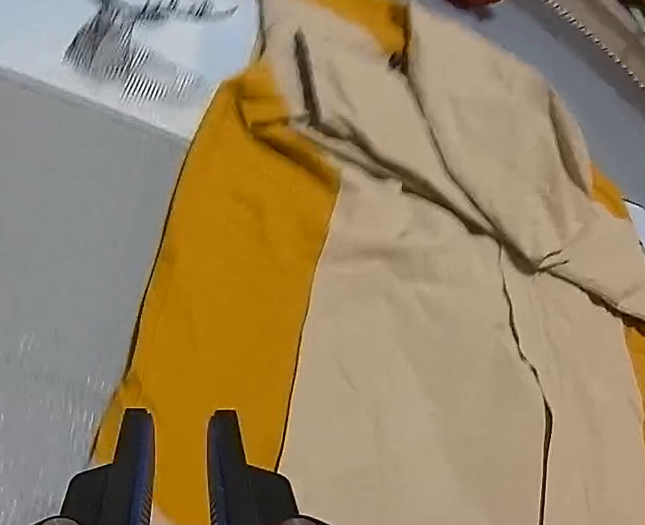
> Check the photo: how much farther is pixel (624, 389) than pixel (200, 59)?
~0.087 metres
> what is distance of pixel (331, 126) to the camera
~0.439 metres
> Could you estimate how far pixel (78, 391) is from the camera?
~0.257 metres
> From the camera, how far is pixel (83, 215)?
~0.309 metres
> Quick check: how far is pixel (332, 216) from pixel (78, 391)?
~0.220 metres
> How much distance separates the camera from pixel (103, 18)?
~0.408 metres
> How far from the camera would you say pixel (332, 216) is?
~0.399 metres
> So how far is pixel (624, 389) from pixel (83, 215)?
~0.559 metres
